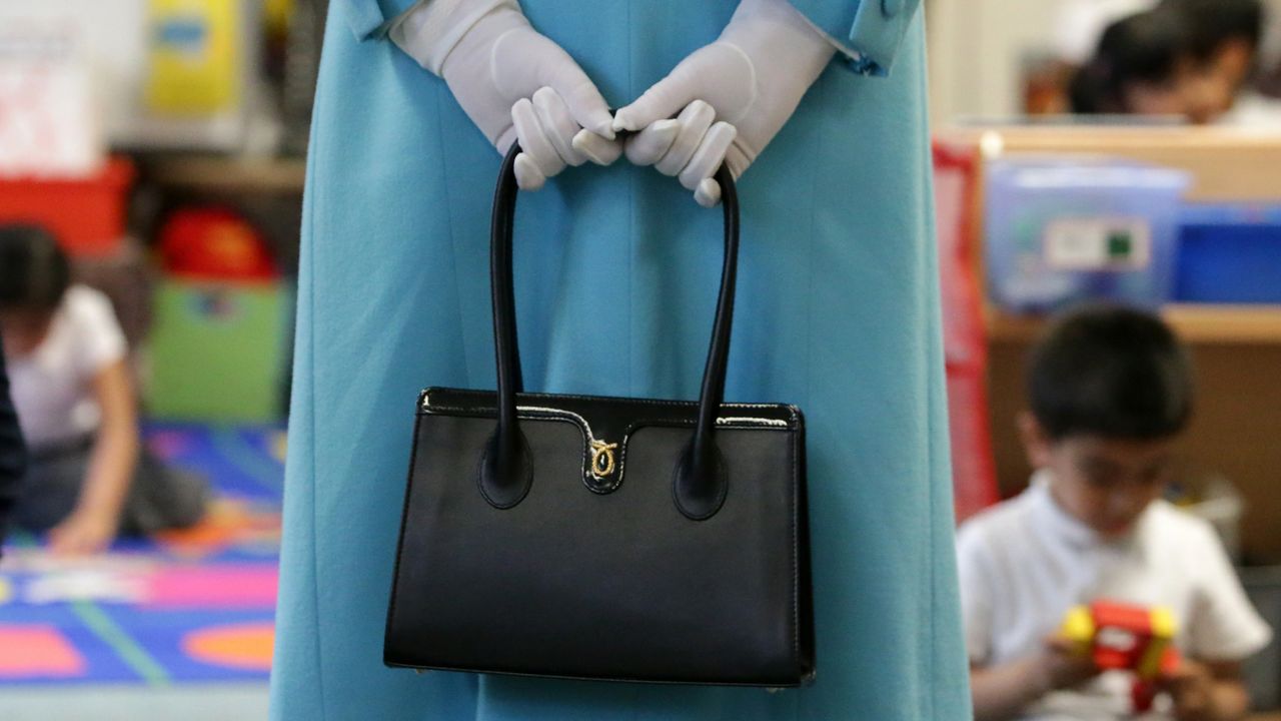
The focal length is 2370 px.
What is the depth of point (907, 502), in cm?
149.3
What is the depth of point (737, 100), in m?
1.449
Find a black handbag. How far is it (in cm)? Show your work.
Pixel: (602, 523)
Opposite edges: (406, 492), (806, 553)
Size in the image = √((806 − 406)² + (553 − 492)²) = 405 px
Physical size ≈ 24.4 cm
Depth = focal length × physical size / size in the image = 2370 × 24.4 / 405 = 142.8 cm
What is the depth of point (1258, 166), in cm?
245.6
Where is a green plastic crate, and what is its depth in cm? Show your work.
Pixel: (218, 351)
Opposite edges: (176, 419), (259, 283)
Size in the image = √((259 − 176)² + (419 − 283)²) = 159 px
Physical size ≈ 28.3 cm
Depth = focal length × physical size / size in the image = 2370 × 28.3 / 159 = 421.8 cm
